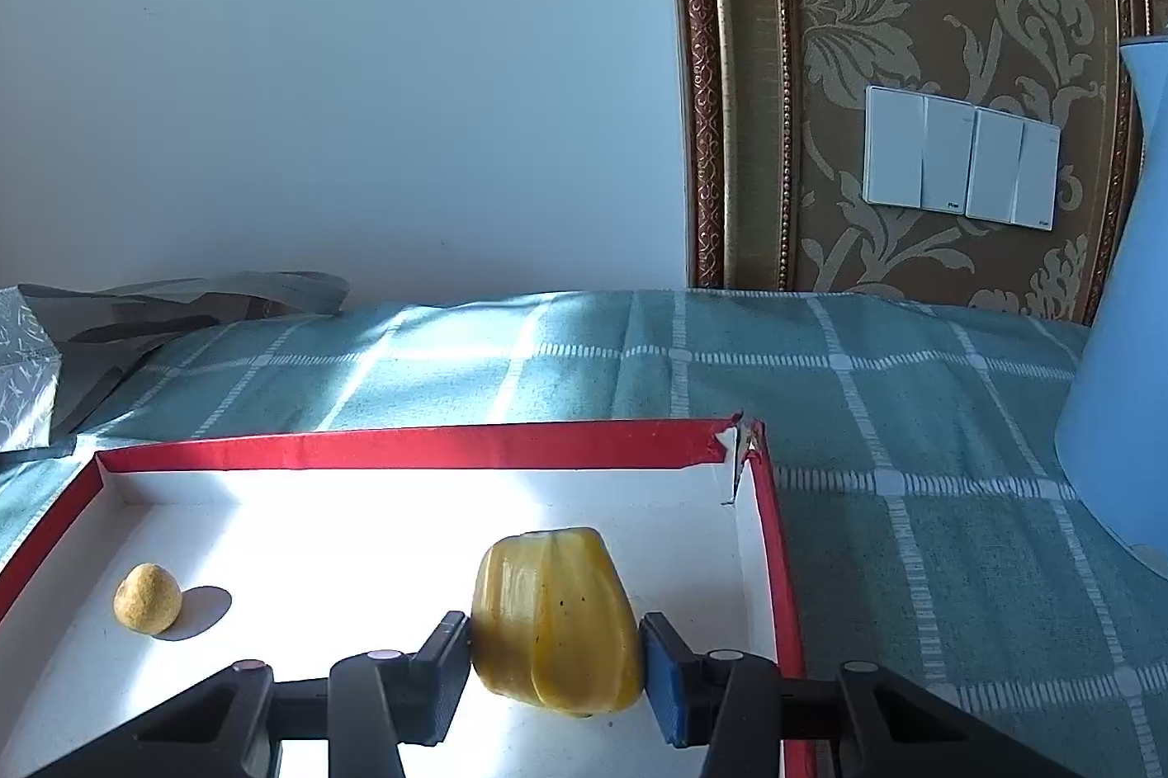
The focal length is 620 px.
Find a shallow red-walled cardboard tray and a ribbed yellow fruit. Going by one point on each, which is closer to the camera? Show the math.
Shallow red-walled cardboard tray: at (428, 446), depth ≈ 23.8 cm
Ribbed yellow fruit: at (556, 622), depth ≈ 12.4 cm
Depths: 12.4 < 23.8
Closer to the camera: ribbed yellow fruit
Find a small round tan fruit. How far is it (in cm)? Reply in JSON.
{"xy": [148, 599], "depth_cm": 19.0}
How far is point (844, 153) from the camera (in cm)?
36.0
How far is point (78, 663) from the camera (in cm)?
19.3
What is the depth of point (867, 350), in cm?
31.3
